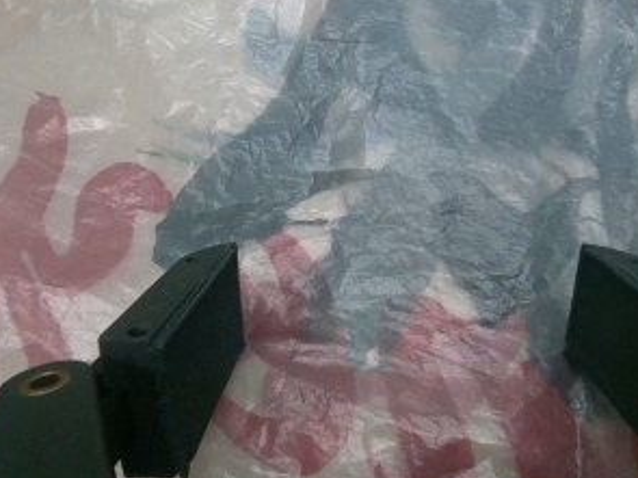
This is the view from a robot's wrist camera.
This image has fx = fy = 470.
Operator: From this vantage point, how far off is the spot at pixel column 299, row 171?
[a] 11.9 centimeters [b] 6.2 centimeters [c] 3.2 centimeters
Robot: [a]
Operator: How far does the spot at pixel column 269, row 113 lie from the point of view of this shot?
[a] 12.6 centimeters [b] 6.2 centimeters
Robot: [a]
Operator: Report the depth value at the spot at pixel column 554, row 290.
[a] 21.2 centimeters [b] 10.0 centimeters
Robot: [b]
